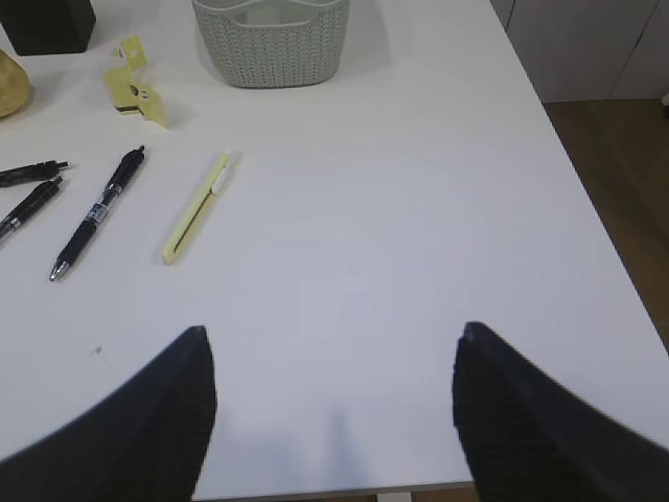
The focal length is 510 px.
Centering the tool tip on the yellow pen located at (184, 230) calls for a sideways translation of 0.110 m left.
To be level with the yellow pen located at (184, 230), the gripper must still advance 0.269 m.
